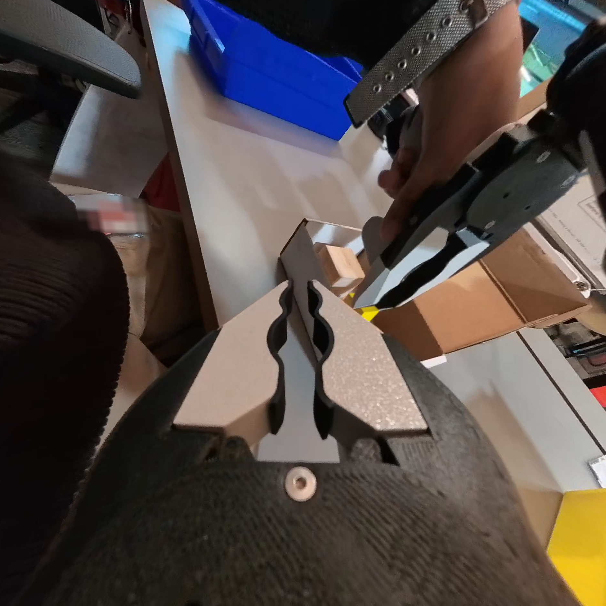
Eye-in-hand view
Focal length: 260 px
Pixel <168, 212> is at a depth of 13.8 inches.
Out of pixel <119, 405> and pixel <481, 417>, the one further from the camera is pixel <481, 417>.
Judging by eye, pixel <516, 256> is 11.0 inches from the camera.
Of pixel <17, 252> and pixel <378, 57>, the camera is closer to pixel <17, 252>.
From pixel <516, 256> to pixel <386, 321> it is 6.0 inches.
distance from pixel <168, 212> to pixel <17, 252> is roughly 9.3 inches
The actual distance between pixel <119, 405> and pixel <378, 57> is close to 12.1 inches.
